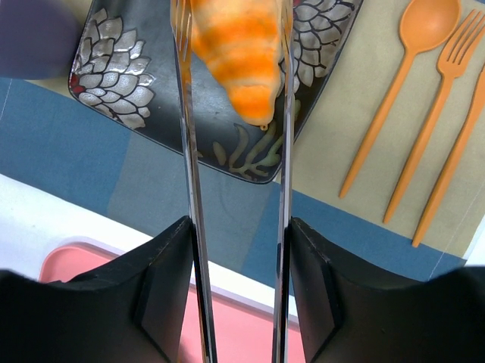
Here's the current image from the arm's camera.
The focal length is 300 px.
Question: Is the orange cutlery at x=457, y=53 leftward or rightward of the gripper?
Answer: I'd say right.

Question: how far do the fingers have to go forward to get to the orange cutlery at x=457, y=53
Measure in m.
Answer: 0.152m.

Question: Which way, and how far, should the hand shift sideways to be centered on the pink tray at x=243, y=328 in m?
Answer: Close to 0.004m to the right.

